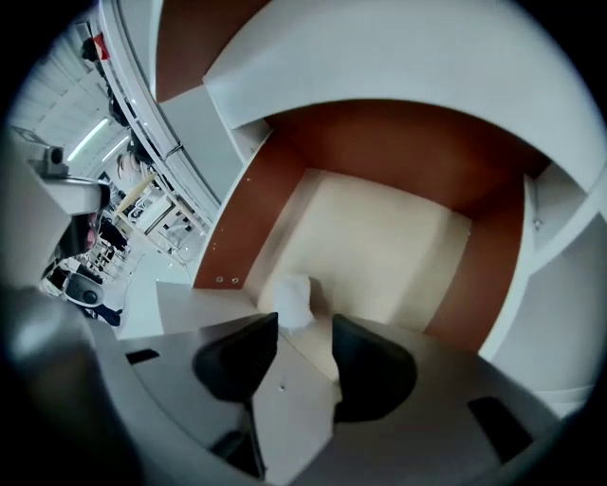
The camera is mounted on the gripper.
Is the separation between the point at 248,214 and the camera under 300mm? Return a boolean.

True

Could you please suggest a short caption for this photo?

Gripper above a brown-sided compartment

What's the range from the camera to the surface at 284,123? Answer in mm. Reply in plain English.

The camera's distance to the surface at 284,123 comes out to 161mm.

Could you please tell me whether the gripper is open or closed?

The gripper is open, with a visible gap between its two black fingertips.

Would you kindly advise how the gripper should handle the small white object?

Approach it slowly and grasp it gently, taking care not to bump the surrounding walls.

